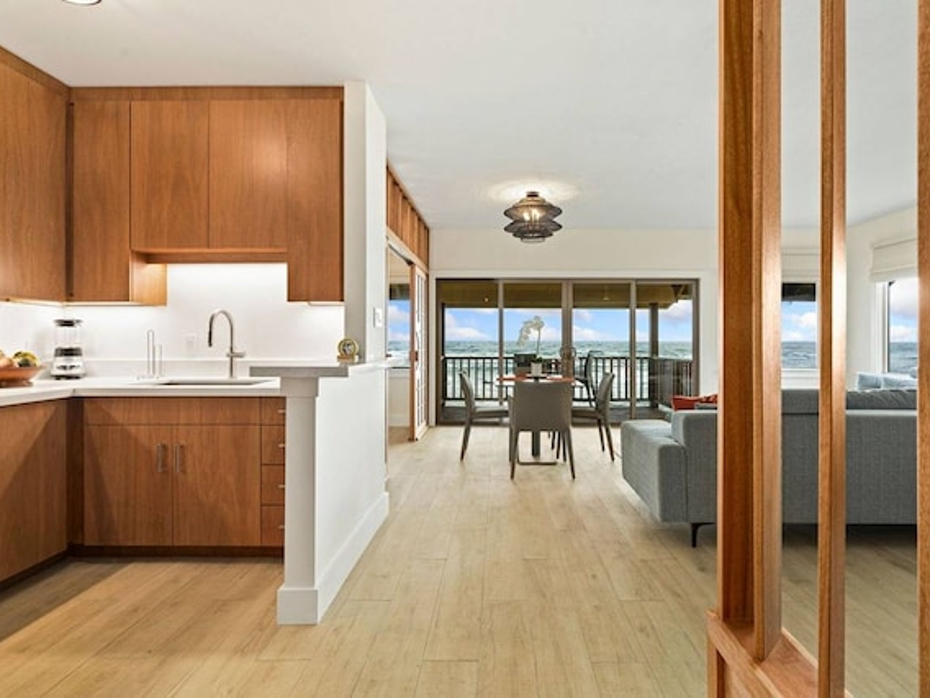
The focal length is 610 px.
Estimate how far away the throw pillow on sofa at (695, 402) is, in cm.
423.8
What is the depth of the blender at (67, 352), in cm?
350.8
